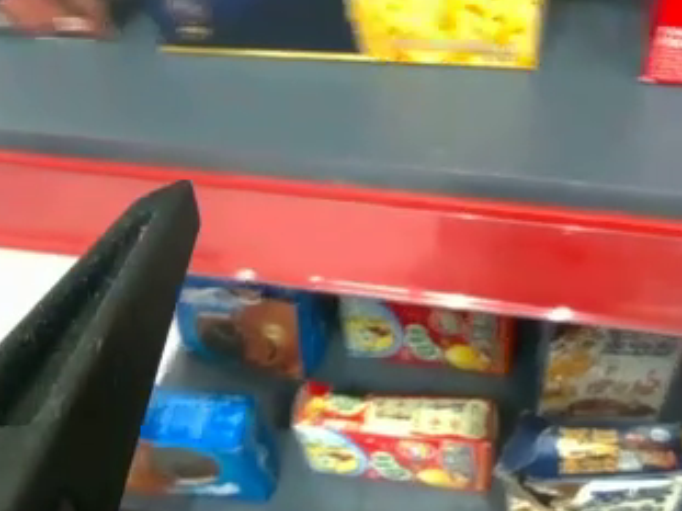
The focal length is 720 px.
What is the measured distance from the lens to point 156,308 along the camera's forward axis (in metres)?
0.110

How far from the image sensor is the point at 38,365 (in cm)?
9.0

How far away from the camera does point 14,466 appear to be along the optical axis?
0.248 ft

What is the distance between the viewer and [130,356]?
0.099m

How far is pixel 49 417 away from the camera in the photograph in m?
0.081
